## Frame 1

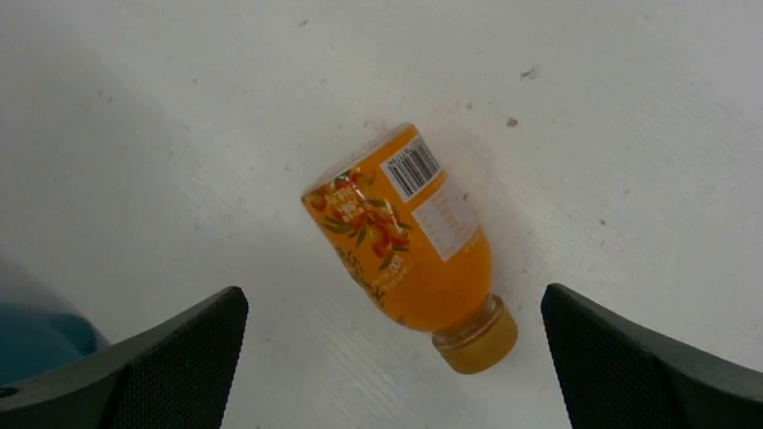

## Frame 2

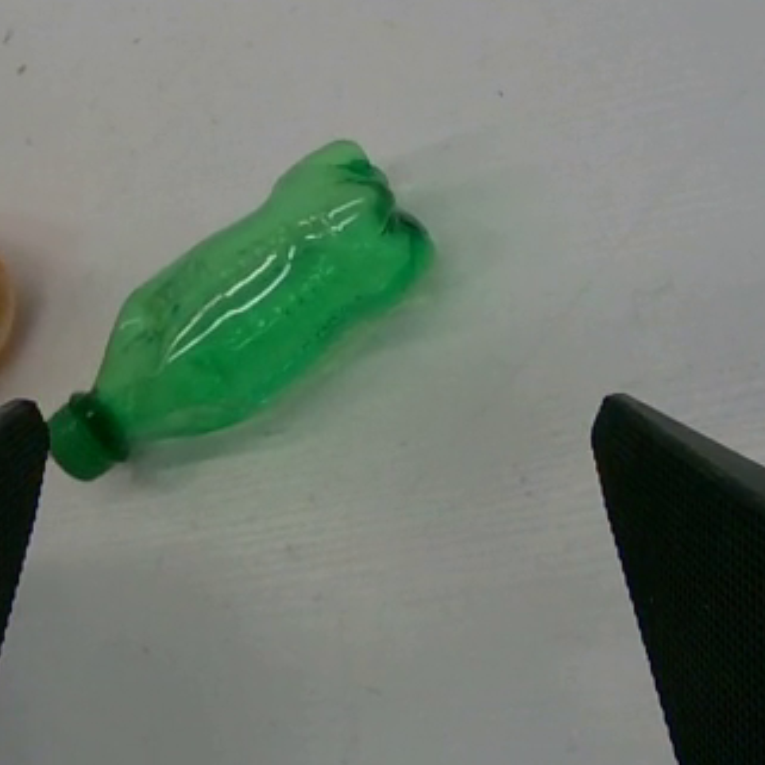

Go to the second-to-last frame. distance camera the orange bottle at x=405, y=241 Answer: Somewhere near 21.1cm.
